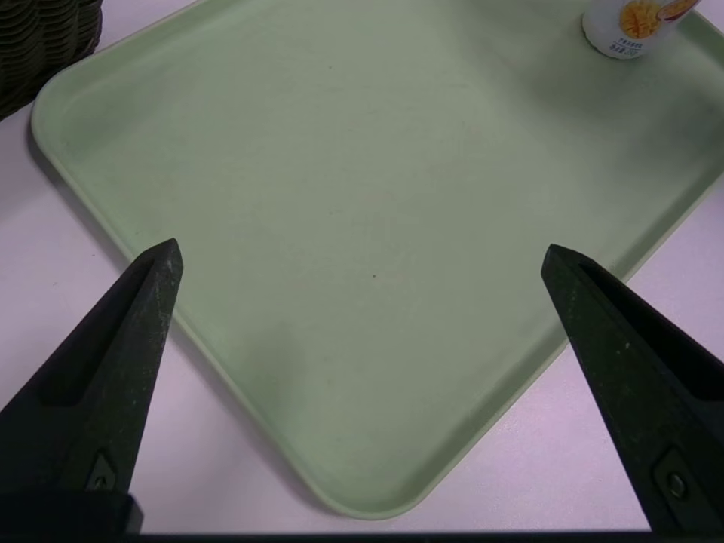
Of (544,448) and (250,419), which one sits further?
(544,448)

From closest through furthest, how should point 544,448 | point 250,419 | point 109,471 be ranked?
1. point 109,471
2. point 250,419
3. point 544,448

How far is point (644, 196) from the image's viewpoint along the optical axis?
297mm

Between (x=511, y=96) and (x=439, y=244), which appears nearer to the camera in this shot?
(x=439, y=244)

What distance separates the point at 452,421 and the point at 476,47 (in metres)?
0.228

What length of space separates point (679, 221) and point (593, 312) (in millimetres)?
227

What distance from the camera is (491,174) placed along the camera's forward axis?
0.924ft

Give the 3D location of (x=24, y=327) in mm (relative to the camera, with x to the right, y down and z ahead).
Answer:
(-154, 26, 209)

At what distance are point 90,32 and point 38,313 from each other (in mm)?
143

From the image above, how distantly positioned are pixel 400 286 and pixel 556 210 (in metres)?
0.104

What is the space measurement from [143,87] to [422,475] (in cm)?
24.5

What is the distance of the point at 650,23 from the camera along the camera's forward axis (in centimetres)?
29.9

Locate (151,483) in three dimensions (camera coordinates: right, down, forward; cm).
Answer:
(-9.0, 9.0, 19.9)

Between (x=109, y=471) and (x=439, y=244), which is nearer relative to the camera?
(x=109, y=471)

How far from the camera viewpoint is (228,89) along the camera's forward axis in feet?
0.878

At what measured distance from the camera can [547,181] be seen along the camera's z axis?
0.287 meters

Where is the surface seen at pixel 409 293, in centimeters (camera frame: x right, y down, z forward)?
(2.4, 1.1, 24.9)

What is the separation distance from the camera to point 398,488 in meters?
0.216

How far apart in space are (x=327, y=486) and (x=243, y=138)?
7.09 inches

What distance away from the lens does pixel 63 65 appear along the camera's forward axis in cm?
24.0

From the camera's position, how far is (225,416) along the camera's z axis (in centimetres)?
21.4

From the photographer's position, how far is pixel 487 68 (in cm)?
30.7

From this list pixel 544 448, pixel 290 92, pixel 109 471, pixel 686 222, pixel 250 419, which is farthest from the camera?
pixel 686 222
